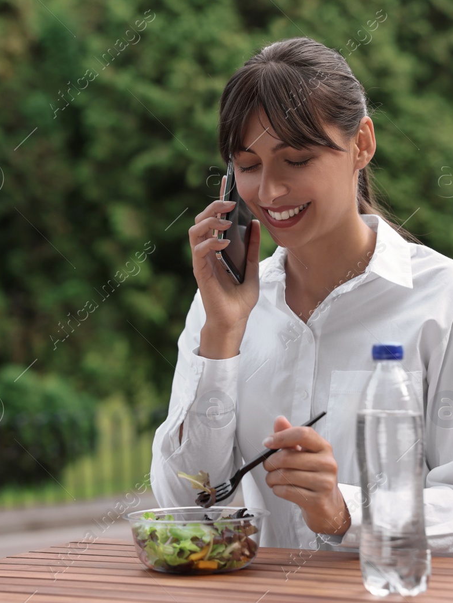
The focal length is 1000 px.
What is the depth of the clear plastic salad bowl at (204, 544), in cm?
193.8
